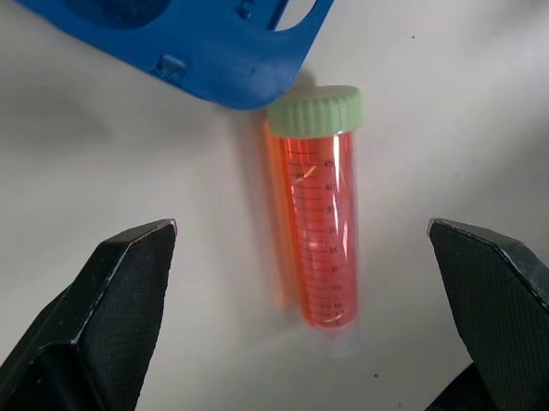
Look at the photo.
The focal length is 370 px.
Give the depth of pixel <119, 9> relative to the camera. 3.6 inches
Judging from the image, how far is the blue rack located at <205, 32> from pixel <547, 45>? 7.0 inches
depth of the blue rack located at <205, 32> 3.6 inches
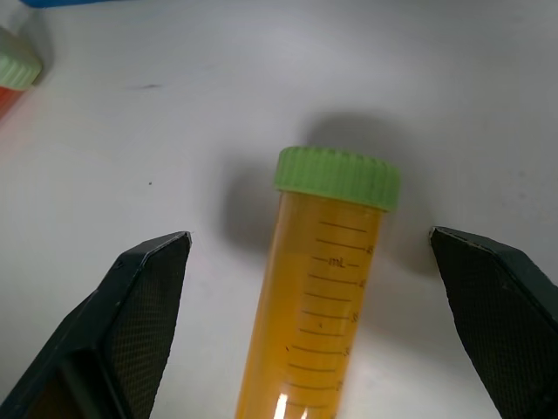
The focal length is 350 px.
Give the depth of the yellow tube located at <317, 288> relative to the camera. 3.6 inches
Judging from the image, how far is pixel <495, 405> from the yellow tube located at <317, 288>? 1.8 inches
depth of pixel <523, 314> 2.5 inches
